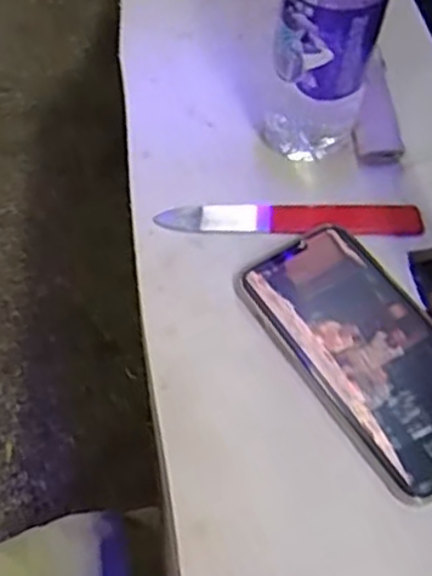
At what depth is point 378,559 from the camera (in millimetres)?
389

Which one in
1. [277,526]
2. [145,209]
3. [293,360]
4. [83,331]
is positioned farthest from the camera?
[83,331]

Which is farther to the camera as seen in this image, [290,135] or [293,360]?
[290,135]

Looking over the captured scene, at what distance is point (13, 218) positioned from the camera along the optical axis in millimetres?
1386

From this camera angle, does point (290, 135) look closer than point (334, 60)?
No

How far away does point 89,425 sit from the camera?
3.868 ft

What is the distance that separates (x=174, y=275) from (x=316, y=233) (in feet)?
0.31

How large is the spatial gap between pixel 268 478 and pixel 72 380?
85.4cm

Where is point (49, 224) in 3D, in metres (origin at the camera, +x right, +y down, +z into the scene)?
(-0.318, -0.120, 1.369)

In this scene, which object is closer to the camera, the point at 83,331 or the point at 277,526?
the point at 277,526

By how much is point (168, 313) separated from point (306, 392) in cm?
9.3

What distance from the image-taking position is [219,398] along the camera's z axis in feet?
1.40

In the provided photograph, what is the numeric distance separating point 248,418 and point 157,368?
60mm

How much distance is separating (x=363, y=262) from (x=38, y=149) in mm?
1120

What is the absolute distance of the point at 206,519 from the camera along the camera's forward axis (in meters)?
0.39

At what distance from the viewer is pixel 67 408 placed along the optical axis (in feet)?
3.91

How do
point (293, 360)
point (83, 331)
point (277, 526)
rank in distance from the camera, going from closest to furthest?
point (277, 526) → point (293, 360) → point (83, 331)

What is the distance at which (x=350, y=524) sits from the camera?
396 mm

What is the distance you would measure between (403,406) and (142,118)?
0.28m

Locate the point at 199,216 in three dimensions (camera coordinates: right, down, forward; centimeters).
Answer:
(-1.2, -4.8, 49.1)

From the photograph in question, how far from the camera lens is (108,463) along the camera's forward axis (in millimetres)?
1144

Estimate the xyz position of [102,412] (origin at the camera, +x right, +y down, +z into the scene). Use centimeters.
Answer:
(-18.5, 20.0, 118.9)

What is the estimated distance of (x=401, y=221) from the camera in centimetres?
49.5
